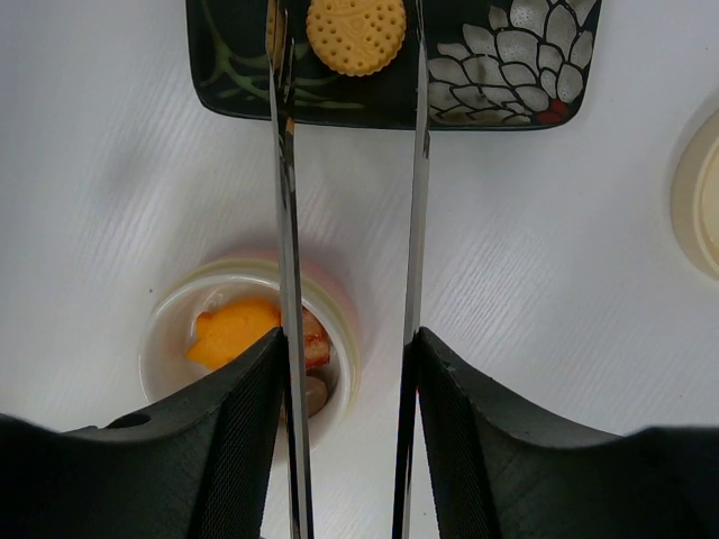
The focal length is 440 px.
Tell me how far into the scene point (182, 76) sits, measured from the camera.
23.7cm
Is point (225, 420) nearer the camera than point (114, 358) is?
Yes
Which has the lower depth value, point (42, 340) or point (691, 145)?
Point (691, 145)
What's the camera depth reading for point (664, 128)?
23.3cm
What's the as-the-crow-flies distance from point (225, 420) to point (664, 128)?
26.4cm
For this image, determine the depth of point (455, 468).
8.5cm
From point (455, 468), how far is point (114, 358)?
26.4cm
